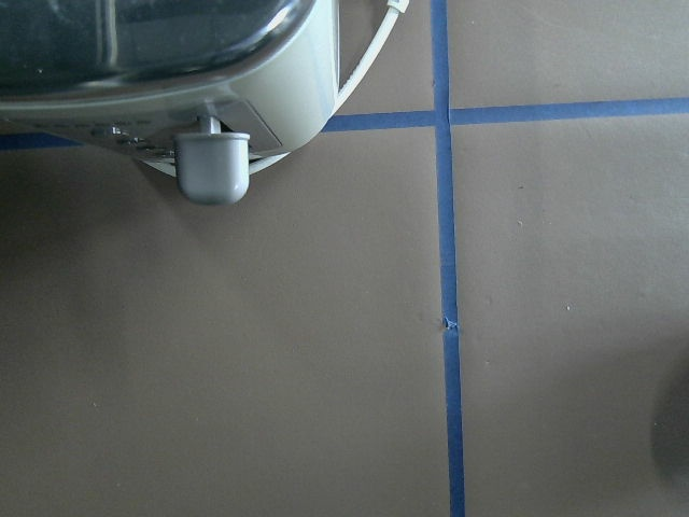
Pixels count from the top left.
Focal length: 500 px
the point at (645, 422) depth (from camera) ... 33.1 cm
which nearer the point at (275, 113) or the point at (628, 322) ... the point at (275, 113)
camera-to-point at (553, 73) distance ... 31.7 cm
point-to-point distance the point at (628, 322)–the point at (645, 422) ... 6.9 cm
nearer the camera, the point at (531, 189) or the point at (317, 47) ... the point at (317, 47)
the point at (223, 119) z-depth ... 18.9 cm
